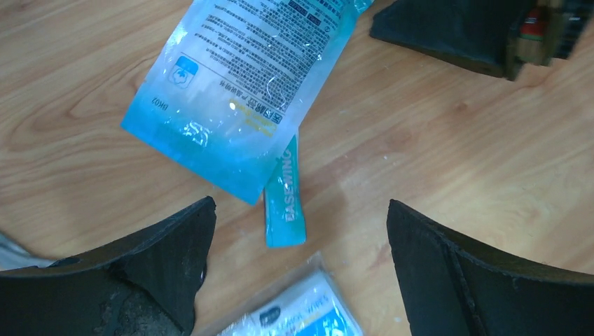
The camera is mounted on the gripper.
Gripper fingertips — closer to the blue-white packet or the teal sachet?
the teal sachet
